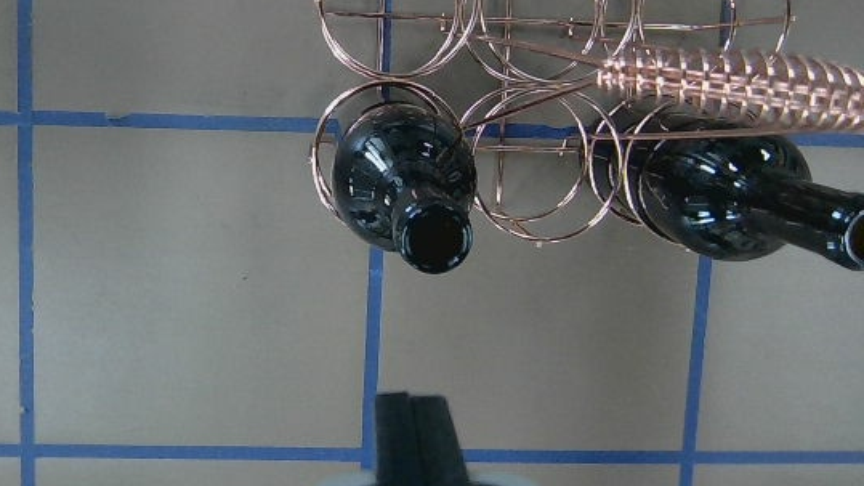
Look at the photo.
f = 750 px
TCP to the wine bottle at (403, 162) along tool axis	19cm
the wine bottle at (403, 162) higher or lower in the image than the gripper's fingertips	higher
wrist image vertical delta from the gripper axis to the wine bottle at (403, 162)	4cm up
